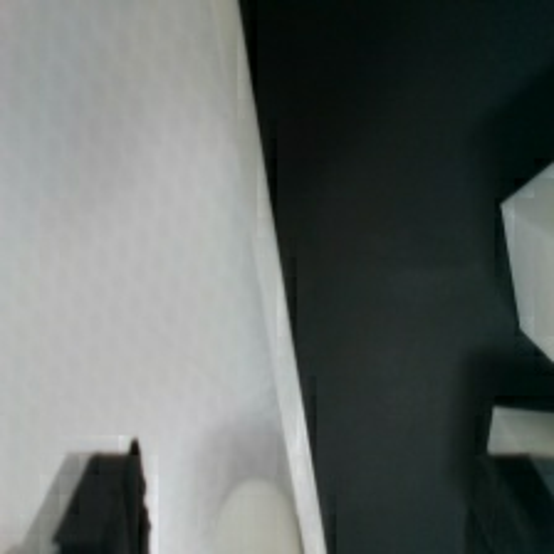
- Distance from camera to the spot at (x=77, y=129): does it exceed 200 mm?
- no
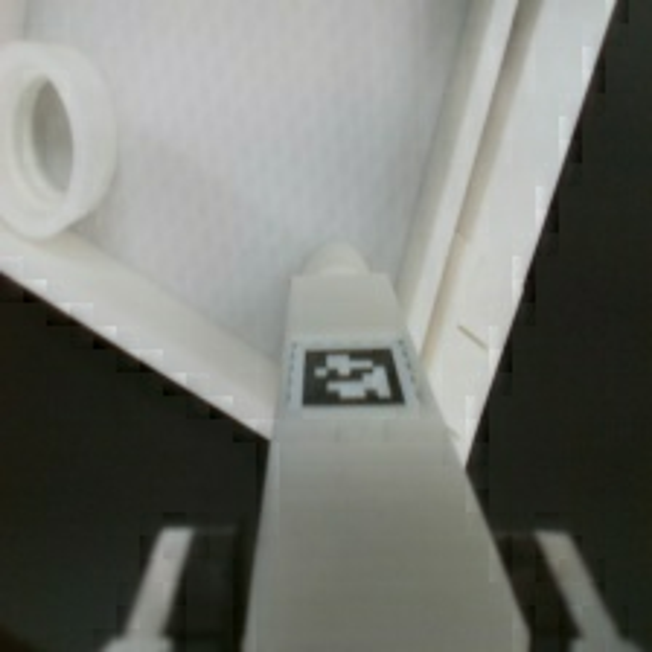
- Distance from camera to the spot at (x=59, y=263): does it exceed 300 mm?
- no
